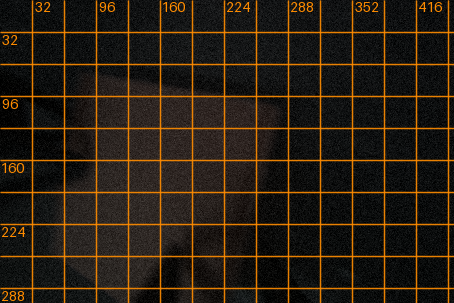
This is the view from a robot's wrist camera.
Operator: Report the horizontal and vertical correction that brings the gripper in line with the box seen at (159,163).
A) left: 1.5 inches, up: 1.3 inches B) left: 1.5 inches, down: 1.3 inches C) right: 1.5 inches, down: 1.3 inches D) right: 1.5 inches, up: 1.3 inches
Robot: A
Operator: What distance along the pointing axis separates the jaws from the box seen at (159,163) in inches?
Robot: 1.4 inches.
